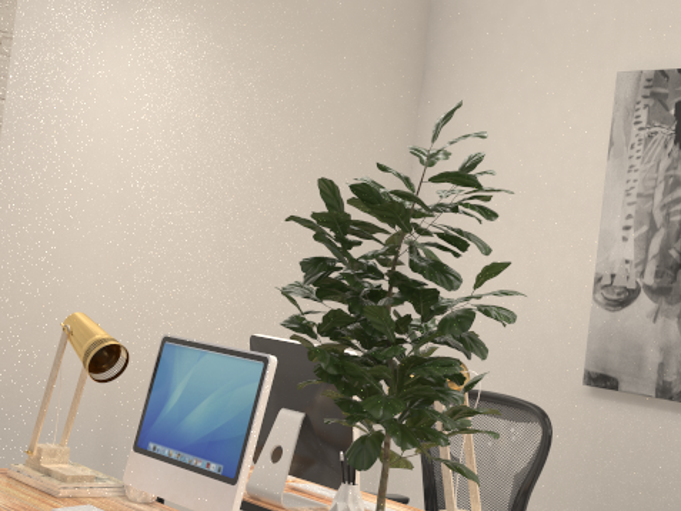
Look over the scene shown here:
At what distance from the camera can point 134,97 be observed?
15.2 feet

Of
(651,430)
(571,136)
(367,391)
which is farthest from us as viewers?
(571,136)

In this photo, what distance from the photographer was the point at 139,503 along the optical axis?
11.6ft

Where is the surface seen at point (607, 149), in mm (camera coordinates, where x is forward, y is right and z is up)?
(4847, 1015, 405)

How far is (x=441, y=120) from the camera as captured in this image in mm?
2513

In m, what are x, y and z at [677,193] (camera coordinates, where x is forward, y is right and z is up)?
(4.55, 1.20, 0.22)

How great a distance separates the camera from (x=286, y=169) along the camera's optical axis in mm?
5147

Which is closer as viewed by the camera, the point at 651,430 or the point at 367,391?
the point at 367,391

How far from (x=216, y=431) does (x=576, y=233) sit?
86.2 inches

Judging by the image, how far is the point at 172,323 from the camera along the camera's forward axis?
4.82 metres

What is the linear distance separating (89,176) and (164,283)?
1.71ft

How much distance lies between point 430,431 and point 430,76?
11.1 feet

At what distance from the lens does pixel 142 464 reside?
11.1 feet

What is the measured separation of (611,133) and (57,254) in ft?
6.88

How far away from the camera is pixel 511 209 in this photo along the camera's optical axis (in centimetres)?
517

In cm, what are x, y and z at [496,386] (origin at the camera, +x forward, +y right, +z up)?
(514, 63, -53)

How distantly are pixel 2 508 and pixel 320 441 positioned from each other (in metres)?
0.96

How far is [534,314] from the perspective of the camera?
503 centimetres

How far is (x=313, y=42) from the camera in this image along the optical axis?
17.1ft

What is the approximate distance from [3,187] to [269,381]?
5.42 feet

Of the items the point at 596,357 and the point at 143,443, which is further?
the point at 596,357

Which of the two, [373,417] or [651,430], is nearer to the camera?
[373,417]

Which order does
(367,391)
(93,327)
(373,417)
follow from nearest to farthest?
1. (373,417)
2. (367,391)
3. (93,327)
